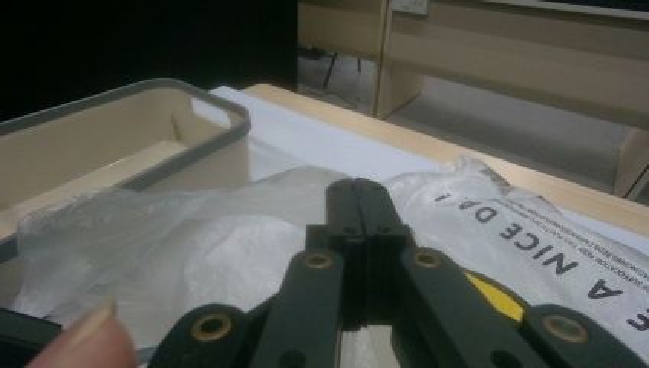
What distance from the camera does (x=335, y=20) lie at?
179.6 centimetres

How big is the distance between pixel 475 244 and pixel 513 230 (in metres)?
0.03

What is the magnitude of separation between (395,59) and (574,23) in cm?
76.5

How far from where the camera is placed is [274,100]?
0.65 meters

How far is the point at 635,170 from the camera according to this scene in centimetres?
139.0

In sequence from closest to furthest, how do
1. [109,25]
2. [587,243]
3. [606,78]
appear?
[587,243] → [109,25] → [606,78]

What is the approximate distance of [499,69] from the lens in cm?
147.6

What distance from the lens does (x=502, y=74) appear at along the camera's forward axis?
4.848 feet

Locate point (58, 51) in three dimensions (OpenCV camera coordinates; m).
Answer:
(-0.771, -0.385, 0.959)

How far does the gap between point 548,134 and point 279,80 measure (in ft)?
5.26

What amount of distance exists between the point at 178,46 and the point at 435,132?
1413mm

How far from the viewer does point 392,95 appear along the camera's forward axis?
79.23 inches

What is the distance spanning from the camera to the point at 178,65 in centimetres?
126.4

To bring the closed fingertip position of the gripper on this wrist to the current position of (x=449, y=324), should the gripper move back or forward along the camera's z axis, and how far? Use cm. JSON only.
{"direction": "back", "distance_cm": 6.0}

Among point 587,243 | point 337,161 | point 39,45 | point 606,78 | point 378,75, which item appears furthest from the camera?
point 378,75

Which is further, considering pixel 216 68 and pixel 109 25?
pixel 216 68

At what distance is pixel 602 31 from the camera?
47.13 inches

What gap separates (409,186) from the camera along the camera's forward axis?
31.6 cm

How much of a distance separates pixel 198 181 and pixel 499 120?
7.145 feet

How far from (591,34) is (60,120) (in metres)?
1.61

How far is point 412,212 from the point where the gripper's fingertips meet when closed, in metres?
0.20

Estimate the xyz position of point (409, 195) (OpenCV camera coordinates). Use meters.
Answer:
(0.080, 0.011, 0.311)

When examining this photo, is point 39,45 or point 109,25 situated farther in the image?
point 109,25

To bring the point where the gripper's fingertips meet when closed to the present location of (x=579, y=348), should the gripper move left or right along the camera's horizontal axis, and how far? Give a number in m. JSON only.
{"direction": "right", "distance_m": 0.029}

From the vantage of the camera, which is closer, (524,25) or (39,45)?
(39,45)

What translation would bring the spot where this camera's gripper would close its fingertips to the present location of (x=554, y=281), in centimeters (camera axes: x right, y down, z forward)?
(14.9, 6.0, 11.3)

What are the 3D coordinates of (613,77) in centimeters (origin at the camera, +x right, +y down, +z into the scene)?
(109.4, -40.3, 125.1)
